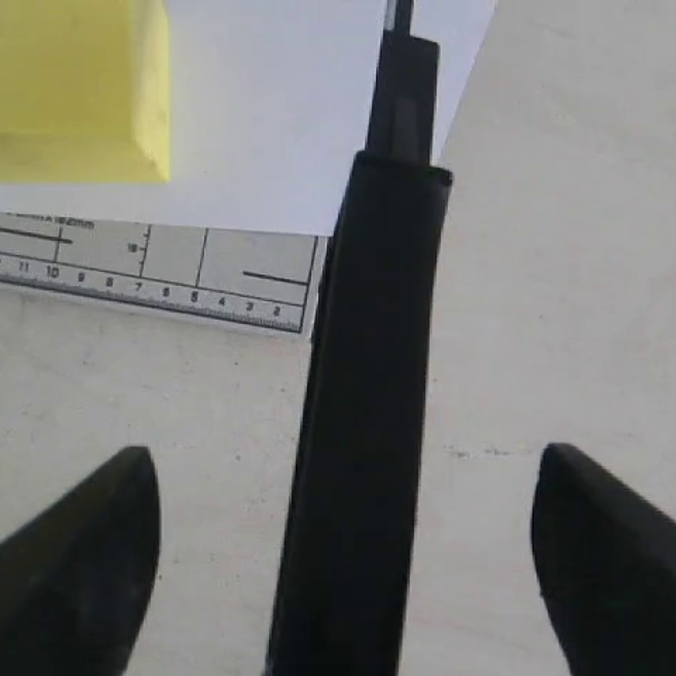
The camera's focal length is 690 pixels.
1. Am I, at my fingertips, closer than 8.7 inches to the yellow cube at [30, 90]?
Yes
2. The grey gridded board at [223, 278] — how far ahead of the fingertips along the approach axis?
About 13.6 centimeters, forward only.
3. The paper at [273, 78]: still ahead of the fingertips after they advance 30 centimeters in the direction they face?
No
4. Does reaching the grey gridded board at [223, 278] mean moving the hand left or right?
Left, I think.
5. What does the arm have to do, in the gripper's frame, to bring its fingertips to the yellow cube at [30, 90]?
Shift 8.5 centimeters left, 6.1 centimeters up and 9.8 centimeters forward.
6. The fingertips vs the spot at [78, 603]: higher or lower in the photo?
The fingertips are higher in the photo.
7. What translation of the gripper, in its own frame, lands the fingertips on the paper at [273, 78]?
The hand-frame displacement from the fingertips to the paper at [273, 78] is 2.6 centimeters left, 6.2 centimeters up and 16.6 centimeters forward.
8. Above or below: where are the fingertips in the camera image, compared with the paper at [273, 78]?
The fingertips appear below the paper at [273, 78] in the camera image.
